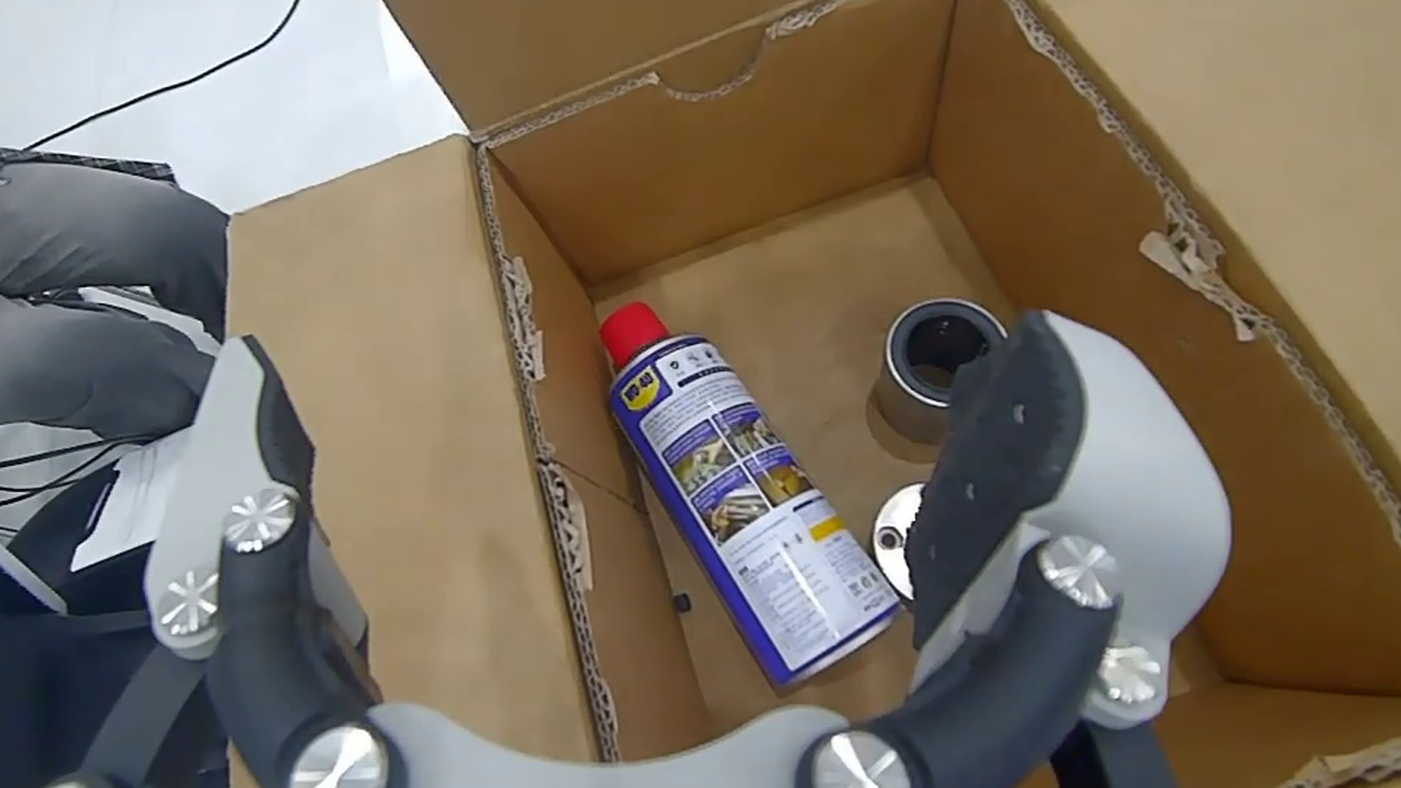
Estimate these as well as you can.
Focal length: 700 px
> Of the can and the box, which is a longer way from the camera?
the can
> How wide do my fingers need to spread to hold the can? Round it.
6 centimeters
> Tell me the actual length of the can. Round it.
20 centimeters
